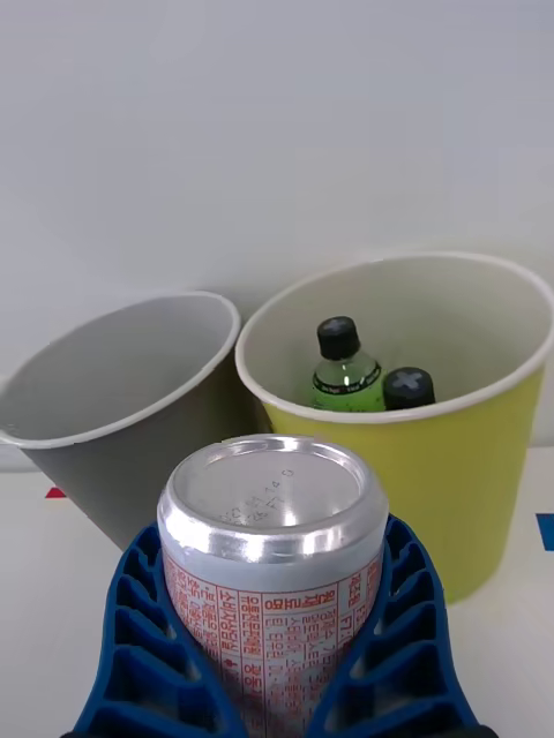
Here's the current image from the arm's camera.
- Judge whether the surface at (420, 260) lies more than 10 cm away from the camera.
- yep
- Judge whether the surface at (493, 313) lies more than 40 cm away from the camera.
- nope
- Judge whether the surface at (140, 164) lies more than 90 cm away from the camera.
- nope
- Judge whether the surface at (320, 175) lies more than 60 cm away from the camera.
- nope
